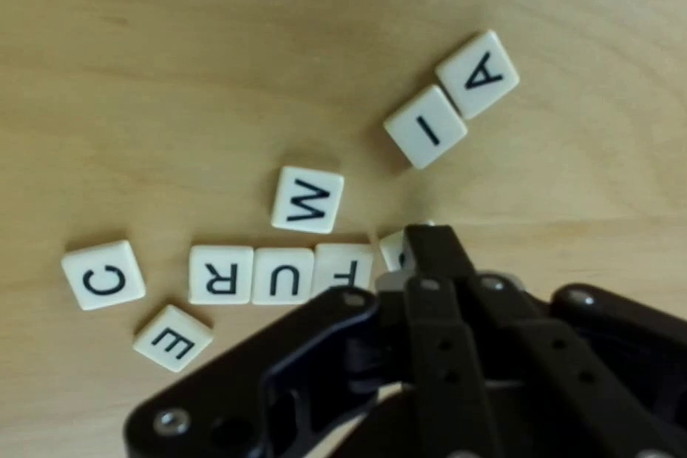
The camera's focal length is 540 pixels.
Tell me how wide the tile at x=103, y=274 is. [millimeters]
20 millimeters
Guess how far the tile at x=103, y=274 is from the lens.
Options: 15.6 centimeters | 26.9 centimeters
15.6 centimeters
